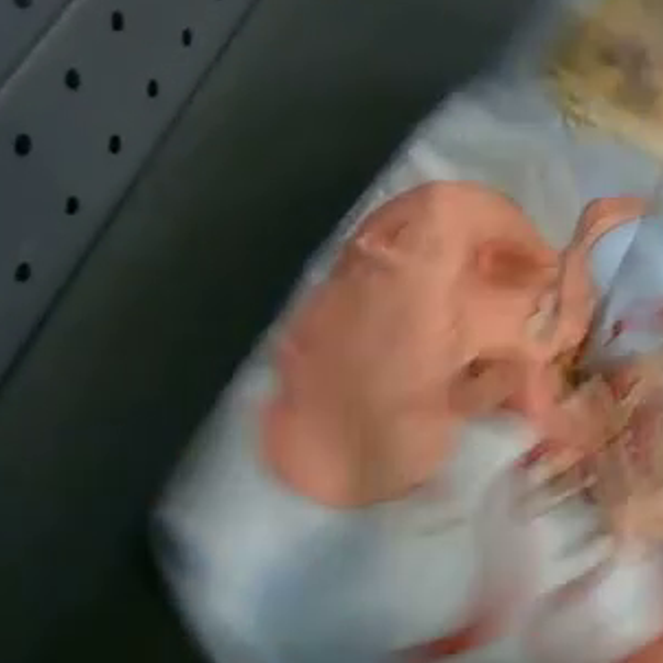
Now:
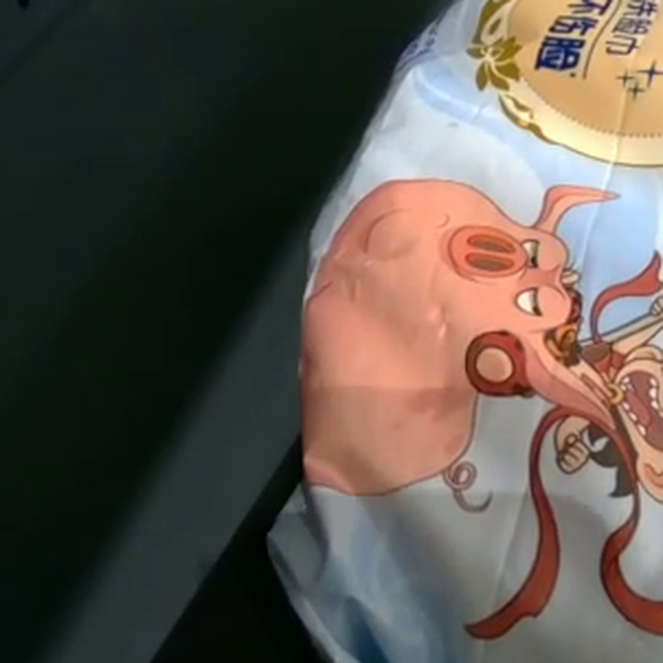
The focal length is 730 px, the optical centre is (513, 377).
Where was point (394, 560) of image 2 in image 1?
moved
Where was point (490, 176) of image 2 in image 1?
moved
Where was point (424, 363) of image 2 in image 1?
moved
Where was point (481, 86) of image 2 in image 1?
moved
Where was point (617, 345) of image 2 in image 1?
moved
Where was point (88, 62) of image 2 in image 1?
[106, 366]
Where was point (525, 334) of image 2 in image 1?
moved
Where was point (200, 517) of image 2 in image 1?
out of view
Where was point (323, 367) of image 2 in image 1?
moved
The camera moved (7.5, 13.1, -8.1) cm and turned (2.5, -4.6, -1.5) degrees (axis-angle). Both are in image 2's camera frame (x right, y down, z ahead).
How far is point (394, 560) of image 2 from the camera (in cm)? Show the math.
Match in image 1: it moved, so can't triangulate
Depth by eye ≈ 8.2 cm
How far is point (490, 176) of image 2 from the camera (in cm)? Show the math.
Match in image 1: it moved, so can't triangulate
Depth by eye ≈ 10.9 cm
